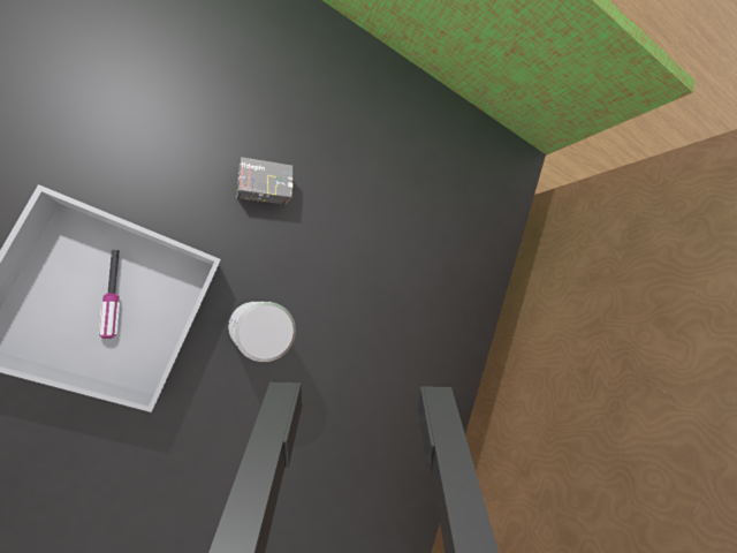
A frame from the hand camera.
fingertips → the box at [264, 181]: 16.7 inches.
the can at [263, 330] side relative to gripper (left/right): Left.
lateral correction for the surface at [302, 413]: Left.
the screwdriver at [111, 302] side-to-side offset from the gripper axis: 11.9 inches to the left.
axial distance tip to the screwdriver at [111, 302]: 11.4 inches.
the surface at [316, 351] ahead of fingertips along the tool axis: 14.2 inches.
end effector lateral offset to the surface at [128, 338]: 11.5 inches to the left.
